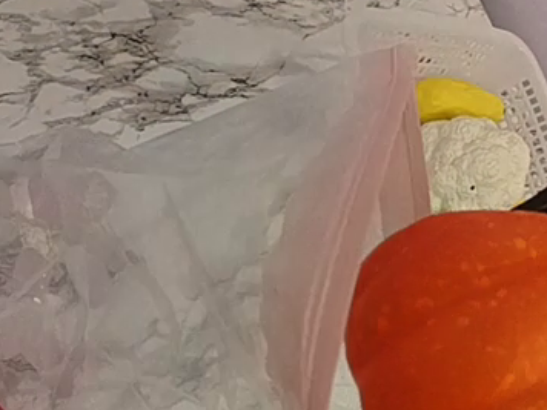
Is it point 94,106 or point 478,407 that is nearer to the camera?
point 478,407

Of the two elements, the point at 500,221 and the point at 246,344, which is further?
the point at 246,344

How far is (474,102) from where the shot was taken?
18.75 inches

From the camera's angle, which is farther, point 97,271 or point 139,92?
point 139,92

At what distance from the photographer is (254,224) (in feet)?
1.30

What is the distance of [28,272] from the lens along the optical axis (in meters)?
0.32

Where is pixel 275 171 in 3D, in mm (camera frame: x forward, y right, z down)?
(416, 2, -27)

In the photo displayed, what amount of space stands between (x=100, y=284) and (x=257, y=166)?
0.506ft

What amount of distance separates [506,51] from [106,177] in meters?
0.41

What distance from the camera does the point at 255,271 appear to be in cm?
38.6

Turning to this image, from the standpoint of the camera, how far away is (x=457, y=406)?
0.231ft

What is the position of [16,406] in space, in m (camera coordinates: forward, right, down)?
(0.288, -0.167, 0.126)

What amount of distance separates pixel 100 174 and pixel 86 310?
9.9 cm

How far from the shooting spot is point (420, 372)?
75 mm

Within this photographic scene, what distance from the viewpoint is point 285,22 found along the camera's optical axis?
48.6cm

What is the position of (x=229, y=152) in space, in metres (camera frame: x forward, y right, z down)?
(0.411, -0.035, -0.041)

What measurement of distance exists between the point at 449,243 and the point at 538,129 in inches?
18.87

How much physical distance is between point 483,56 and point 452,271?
470 mm

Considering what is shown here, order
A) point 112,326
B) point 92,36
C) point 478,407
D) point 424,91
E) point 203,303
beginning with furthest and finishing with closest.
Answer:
point 424,91, point 92,36, point 203,303, point 112,326, point 478,407

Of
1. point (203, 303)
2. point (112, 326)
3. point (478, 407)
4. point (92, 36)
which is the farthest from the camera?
point (92, 36)

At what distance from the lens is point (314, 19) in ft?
1.66

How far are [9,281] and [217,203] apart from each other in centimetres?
16.3

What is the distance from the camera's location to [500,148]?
1.387ft
